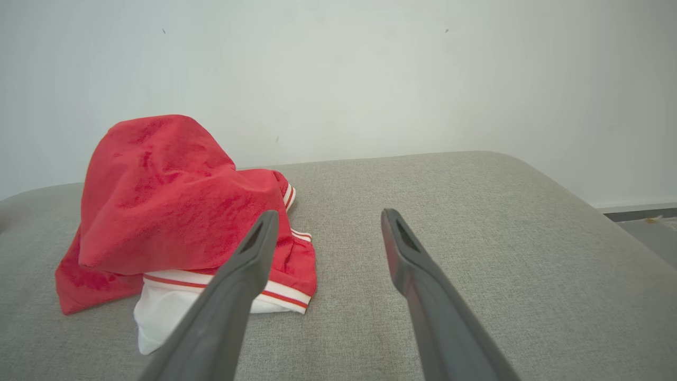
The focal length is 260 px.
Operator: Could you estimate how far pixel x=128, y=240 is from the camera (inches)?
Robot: 7.1in.
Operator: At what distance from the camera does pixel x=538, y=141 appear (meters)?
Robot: 0.634m.
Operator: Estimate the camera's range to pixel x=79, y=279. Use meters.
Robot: 0.230m.
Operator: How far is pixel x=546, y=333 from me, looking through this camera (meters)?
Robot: 0.194m.
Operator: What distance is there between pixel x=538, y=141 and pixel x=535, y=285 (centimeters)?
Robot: 57.5cm.
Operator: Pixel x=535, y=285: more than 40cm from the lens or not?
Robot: No.
